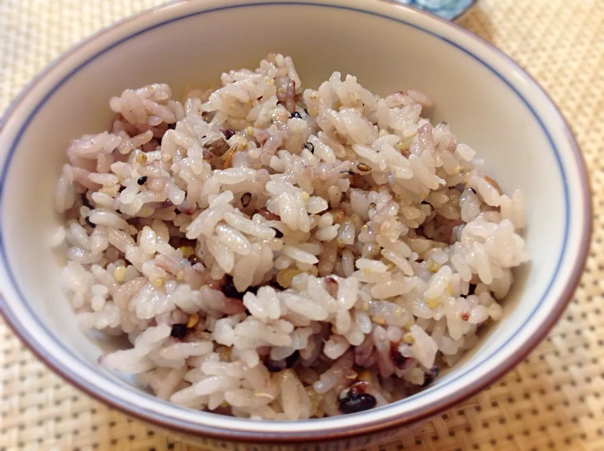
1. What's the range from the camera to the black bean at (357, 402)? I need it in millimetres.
158
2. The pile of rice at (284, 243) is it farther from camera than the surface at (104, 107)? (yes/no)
No
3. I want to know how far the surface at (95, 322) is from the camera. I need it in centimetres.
16.7
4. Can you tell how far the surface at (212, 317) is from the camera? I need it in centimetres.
16.8
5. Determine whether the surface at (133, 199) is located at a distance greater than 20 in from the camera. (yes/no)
No
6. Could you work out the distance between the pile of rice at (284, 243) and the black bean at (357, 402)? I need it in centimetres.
3.6
